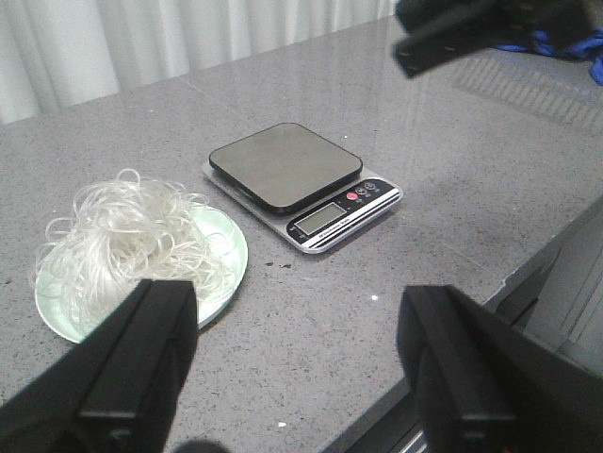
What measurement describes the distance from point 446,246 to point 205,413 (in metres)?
0.275

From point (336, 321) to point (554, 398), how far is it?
33.4cm

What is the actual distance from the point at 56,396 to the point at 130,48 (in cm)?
79.8

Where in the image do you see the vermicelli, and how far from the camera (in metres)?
[131, 241], 0.374 metres

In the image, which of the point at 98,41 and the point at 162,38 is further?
the point at 162,38

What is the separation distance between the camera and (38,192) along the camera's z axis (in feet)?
1.785

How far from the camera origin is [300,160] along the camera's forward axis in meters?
0.529

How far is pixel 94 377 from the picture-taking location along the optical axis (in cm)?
7.7

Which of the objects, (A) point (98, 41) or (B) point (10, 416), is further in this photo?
(A) point (98, 41)

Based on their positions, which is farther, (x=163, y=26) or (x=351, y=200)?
(x=163, y=26)

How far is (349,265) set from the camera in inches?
17.58

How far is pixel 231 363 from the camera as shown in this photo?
36.3 cm

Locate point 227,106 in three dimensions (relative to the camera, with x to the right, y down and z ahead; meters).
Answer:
(-0.117, -0.155, 0.724)

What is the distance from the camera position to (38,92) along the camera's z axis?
0.712m

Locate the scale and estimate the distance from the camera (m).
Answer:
[287, 164], 0.523 m

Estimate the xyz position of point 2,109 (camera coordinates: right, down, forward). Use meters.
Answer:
(-0.435, -0.140, 0.675)

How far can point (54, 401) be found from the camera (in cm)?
7.1

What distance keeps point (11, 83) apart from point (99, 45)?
135 mm

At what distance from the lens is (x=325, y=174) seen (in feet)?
1.669
